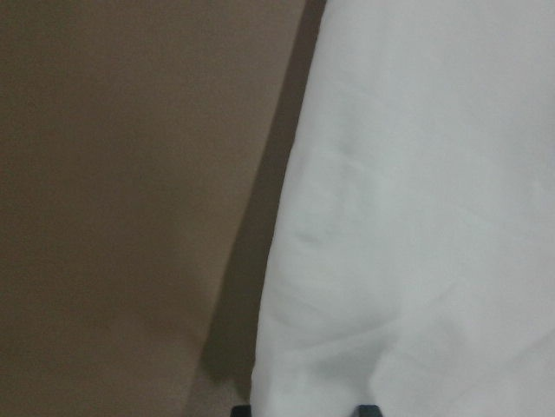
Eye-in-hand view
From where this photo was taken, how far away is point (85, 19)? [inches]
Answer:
about 5.5 in
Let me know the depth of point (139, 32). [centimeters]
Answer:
about 14.5 cm
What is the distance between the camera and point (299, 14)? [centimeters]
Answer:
about 15.8 cm
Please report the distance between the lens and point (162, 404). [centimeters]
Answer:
about 16.2 cm
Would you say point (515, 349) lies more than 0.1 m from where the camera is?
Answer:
yes
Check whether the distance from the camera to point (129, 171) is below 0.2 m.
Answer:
yes
